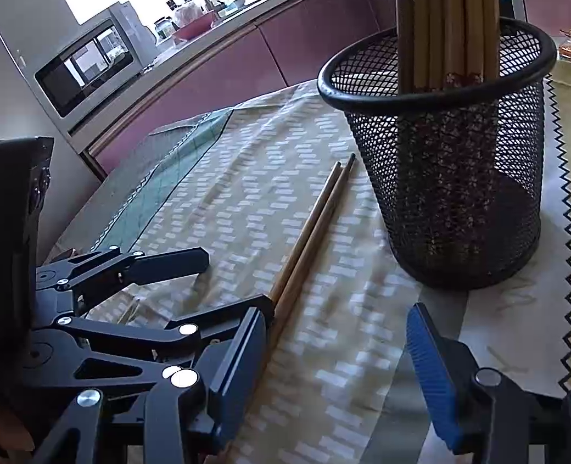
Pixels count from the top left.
Input: Determine whether pixel x=336, y=115 or pixel x=138, y=276 is closer to the camera.
Output: Pixel x=138, y=276.
Input: How far are pixel x=471, y=167 and the holder @ x=452, y=180 from each other?
Output: About 0.8 centimeters.
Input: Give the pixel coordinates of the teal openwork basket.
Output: Not in frame.
